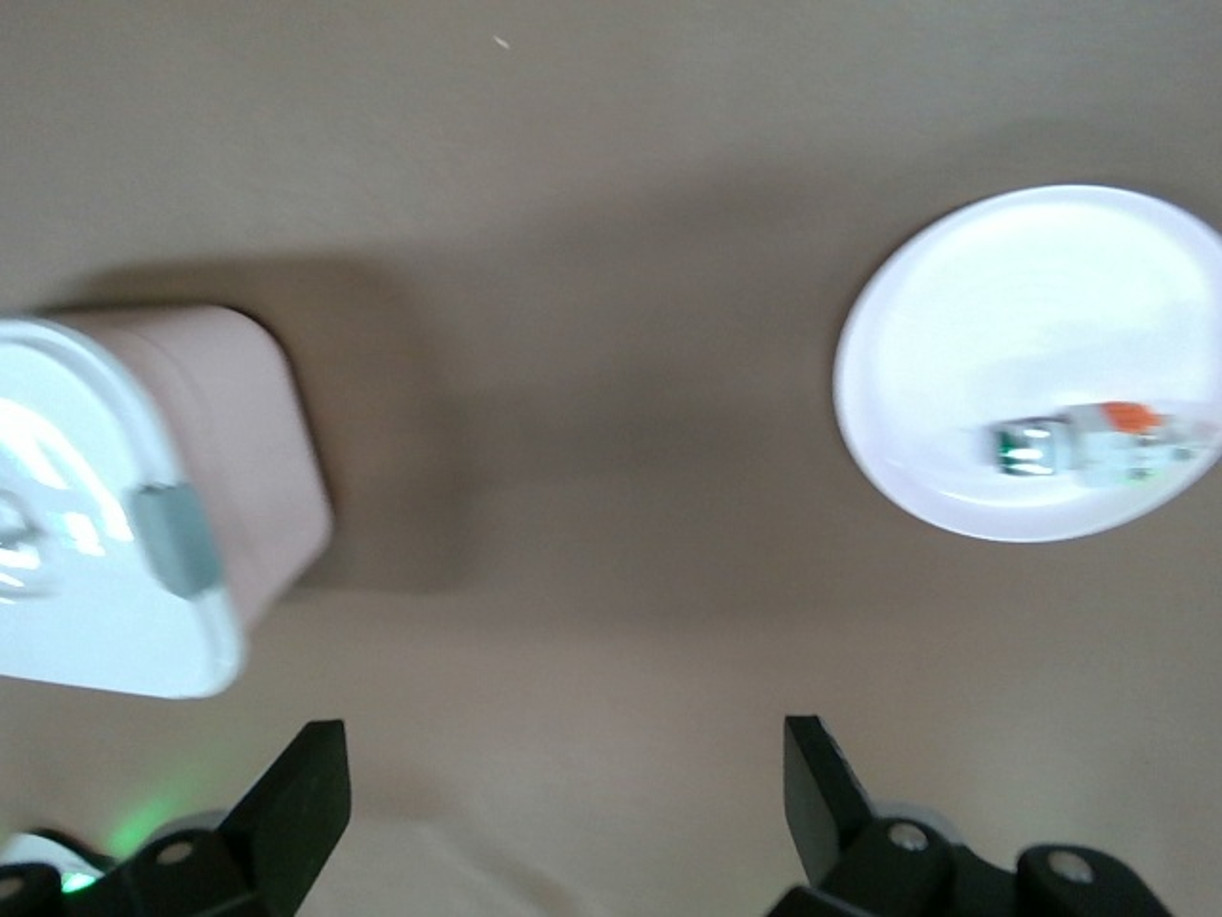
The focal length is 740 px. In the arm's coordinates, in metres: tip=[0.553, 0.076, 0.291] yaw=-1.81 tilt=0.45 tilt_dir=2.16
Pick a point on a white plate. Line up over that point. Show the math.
White plate: at (1041, 300)
Spot straight below the gripper: (750, 353)
Error right in the image: about 0.141 m
Error up in the image: about 0.039 m
Image right, in the arm's axes = (cos(yaw), sin(yaw)) = (cos(-1.81), sin(-1.81)) = (-0.237, -0.972)
Image up, in the arm's axes = (-sin(yaw), cos(yaw)) = (0.972, -0.237)
Move = error right * image right + error up * image up = 0.141 * (-0.237, -0.972) + 0.039 * (0.972, -0.237) = (0.004, -0.146) m
Goal = tip + move = (0.553, 0.076) + (0.004, -0.146) = (0.557, -0.070) m
Distance to move = sqrt(0.004^2 + (-0.146)^2) = 0.146 m
Already lined up (within 0.02 m)? 0.146 >= 0.02, so no
